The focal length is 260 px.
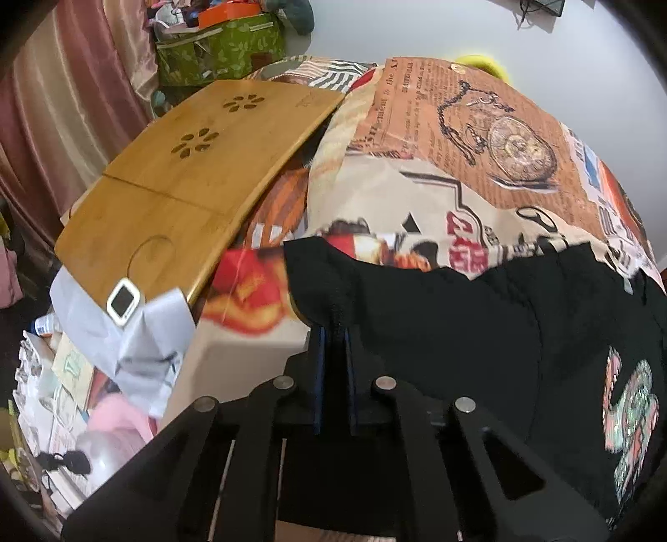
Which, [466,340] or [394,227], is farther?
[394,227]

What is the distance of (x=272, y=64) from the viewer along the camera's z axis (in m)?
0.567

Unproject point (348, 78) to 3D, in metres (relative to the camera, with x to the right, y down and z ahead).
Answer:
(0.033, -0.477, 0.513)

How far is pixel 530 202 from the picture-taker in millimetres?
263

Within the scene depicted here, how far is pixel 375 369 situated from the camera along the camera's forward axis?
0.084 metres

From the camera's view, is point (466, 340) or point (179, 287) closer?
point (466, 340)

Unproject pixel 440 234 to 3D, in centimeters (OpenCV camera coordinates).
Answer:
(10.1, -3.3, 23.1)

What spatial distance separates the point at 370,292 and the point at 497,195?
270mm

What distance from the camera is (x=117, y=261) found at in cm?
22.2

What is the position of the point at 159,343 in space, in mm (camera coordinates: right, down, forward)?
(-155, 66, 181)

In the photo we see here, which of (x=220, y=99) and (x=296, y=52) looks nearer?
(x=220, y=99)

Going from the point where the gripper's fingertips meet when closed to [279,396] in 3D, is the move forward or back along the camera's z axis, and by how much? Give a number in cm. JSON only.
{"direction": "back", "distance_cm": 6.1}

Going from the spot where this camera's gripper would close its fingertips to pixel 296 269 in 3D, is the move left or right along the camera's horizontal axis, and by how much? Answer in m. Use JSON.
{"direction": "left", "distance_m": 0.023}

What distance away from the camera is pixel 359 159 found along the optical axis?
0.238 metres

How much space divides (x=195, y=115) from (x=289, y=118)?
0.625ft

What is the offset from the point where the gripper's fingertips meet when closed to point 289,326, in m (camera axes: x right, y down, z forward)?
(-0.024, -0.004, 0.004)

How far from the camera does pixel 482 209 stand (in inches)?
10.75

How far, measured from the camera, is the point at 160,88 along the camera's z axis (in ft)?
2.882

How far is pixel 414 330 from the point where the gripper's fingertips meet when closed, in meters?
0.043

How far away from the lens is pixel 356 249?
0.582 feet

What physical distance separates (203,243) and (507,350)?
0.282 metres

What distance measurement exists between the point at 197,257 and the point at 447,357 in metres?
0.237

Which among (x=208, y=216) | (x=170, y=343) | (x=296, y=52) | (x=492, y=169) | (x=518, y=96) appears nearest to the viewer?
(x=170, y=343)

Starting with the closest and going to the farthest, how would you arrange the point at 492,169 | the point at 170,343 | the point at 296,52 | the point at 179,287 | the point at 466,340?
1. the point at 466,340
2. the point at 170,343
3. the point at 179,287
4. the point at 492,169
5. the point at 296,52

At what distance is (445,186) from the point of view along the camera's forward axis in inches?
10.40

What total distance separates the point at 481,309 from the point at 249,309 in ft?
0.488

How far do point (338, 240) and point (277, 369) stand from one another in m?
0.096
